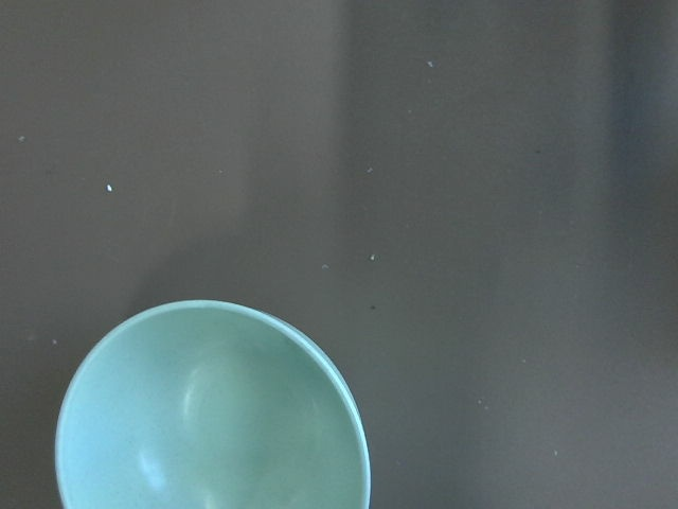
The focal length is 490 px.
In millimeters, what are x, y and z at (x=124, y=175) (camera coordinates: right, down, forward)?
(-117, -42, 265)

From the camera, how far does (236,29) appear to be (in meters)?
0.253

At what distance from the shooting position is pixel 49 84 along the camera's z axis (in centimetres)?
27.2

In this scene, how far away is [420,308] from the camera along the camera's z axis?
0.240 metres

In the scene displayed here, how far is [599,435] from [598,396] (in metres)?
0.018

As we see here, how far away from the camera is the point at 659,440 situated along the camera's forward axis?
0.222 metres

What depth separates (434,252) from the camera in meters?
0.238

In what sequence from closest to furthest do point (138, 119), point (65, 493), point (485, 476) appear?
point (65, 493)
point (485, 476)
point (138, 119)

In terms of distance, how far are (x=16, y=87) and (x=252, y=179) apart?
0.150m

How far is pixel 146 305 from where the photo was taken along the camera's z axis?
0.265 meters

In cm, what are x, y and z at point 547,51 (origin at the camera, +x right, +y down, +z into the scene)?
(9.6, -9.3, 22.7)

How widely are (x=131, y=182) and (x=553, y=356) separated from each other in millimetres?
232

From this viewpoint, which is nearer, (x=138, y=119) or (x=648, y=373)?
(x=648, y=373)

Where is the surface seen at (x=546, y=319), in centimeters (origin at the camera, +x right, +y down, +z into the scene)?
(9.6, 3.1, 23.0)

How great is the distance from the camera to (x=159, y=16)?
26.0cm

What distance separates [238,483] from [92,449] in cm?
7.4

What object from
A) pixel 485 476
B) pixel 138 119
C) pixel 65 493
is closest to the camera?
pixel 65 493

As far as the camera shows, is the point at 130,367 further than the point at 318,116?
No

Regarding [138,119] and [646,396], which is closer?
[646,396]

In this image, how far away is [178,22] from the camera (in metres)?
0.258

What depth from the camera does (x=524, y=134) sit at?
22.9 centimetres

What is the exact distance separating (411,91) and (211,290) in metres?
0.143

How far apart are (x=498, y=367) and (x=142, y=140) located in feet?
0.711
